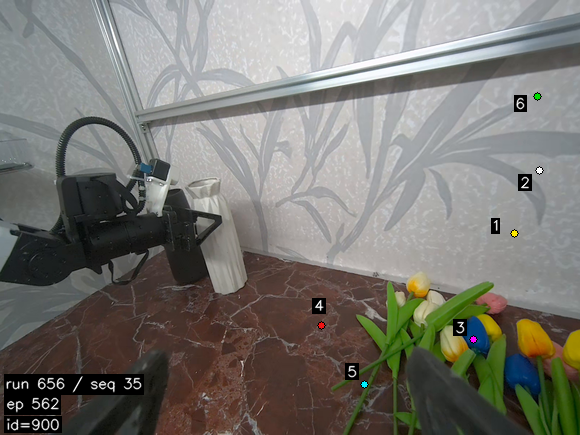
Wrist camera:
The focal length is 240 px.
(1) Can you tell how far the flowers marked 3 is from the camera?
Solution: 35.3 centimeters
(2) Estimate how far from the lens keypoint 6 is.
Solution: 35.9 centimeters
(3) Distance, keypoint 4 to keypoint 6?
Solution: 46.7 centimeters
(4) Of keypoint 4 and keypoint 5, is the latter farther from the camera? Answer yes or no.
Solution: no
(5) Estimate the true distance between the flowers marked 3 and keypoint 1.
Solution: 20.4 centimeters
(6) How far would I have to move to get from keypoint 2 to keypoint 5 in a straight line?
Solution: 40.6 centimeters
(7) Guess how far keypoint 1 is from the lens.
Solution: 43.4 centimeters
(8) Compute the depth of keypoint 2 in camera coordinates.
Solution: 38.8 centimeters
